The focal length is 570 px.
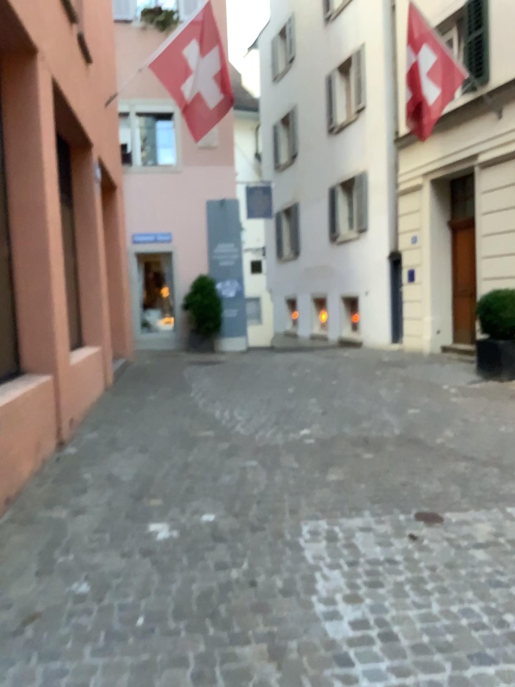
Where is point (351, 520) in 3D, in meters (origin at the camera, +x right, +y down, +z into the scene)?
(0.56, 1.09, 3.39)

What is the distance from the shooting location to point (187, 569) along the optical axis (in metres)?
2.72

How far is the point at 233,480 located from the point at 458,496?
1527 mm

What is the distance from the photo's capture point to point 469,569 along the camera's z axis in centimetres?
284

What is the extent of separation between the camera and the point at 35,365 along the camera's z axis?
14.6 feet

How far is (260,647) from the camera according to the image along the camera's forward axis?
2146 mm

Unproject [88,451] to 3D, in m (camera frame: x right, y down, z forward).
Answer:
(-1.34, 0.91, 4.58)

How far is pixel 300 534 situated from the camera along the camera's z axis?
317cm

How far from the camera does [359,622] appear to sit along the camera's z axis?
7.66 ft

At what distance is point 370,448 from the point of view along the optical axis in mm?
4891

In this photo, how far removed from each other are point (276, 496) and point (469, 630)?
1.60m

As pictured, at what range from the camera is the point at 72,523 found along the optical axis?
3221 mm

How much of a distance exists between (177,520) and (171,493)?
43 cm

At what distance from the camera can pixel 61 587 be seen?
2.53m

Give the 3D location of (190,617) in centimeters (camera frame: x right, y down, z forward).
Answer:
(-27, 113, 231)
